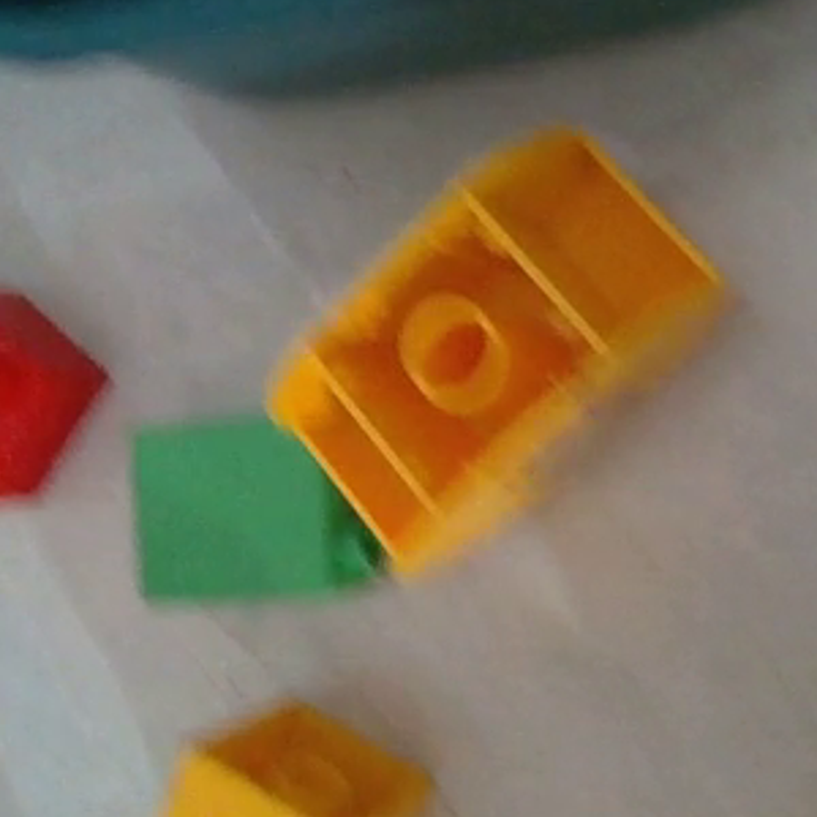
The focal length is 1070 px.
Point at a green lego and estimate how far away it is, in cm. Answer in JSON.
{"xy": [238, 513], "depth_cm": 18.1}
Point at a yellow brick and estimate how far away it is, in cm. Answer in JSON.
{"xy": [292, 812], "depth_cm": 15.7}
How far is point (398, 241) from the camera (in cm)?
18.8
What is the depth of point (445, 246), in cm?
14.5
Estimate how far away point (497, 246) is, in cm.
14.5
